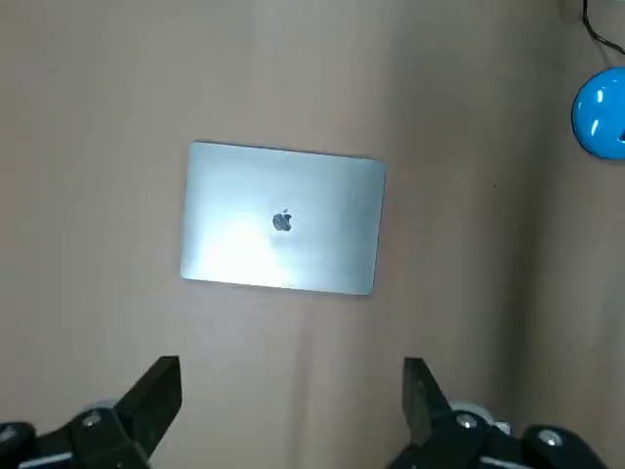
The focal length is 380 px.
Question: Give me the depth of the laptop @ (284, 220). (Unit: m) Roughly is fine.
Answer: Approx. 0.60 meters.

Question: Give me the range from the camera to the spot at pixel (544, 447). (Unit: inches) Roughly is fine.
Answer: Approx. 3 inches.

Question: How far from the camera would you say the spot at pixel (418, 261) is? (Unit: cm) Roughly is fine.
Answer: Approx. 61 centimeters.

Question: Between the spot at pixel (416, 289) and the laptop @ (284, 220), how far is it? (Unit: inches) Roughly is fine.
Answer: Approx. 9 inches.

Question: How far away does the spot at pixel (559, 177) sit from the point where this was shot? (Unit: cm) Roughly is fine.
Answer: Approx. 60 centimeters.

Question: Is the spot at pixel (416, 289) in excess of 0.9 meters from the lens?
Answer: No.

